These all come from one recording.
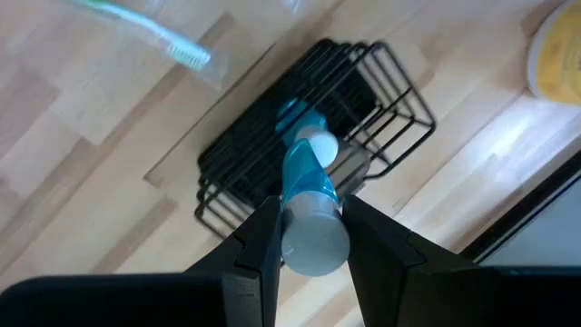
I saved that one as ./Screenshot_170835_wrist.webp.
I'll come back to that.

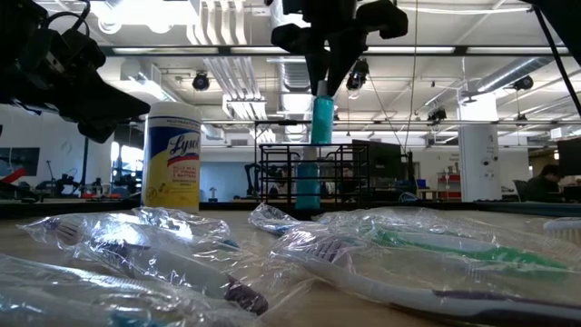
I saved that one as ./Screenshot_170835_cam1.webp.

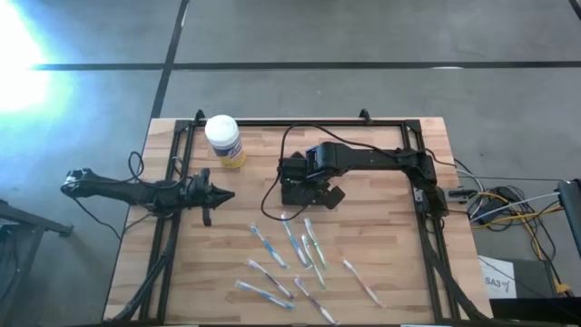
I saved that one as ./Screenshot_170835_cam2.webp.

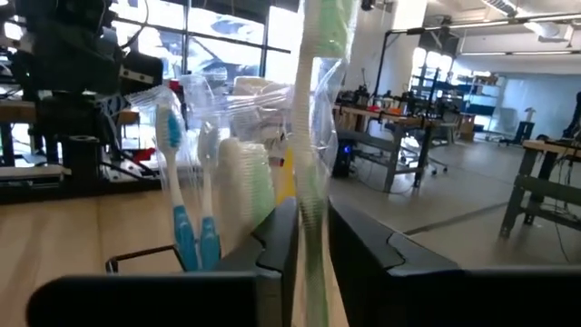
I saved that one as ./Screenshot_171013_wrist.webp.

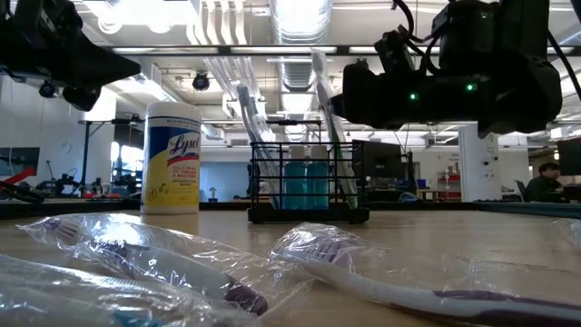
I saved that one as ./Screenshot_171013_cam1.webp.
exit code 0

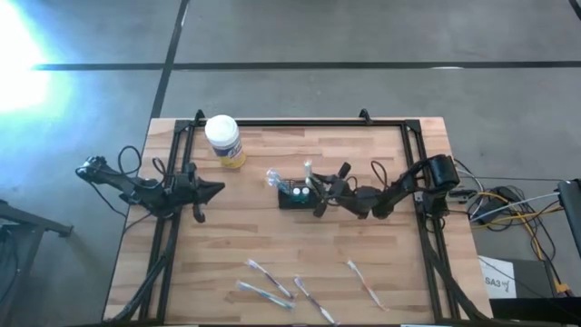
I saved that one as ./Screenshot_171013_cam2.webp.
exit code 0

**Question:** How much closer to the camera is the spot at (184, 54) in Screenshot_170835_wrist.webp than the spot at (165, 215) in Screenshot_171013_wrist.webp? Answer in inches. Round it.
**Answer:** 8 inches

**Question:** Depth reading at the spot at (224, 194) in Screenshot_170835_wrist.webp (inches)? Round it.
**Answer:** 11 inches

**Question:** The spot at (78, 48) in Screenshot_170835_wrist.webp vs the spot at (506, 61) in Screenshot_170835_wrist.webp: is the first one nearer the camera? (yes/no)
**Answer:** Yes

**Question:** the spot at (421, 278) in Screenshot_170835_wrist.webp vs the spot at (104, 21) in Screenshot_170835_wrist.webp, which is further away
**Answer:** The spot at (104, 21) in Screenshot_170835_wrist.webp

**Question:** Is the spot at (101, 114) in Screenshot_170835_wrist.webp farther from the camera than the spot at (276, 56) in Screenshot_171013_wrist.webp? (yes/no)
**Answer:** No

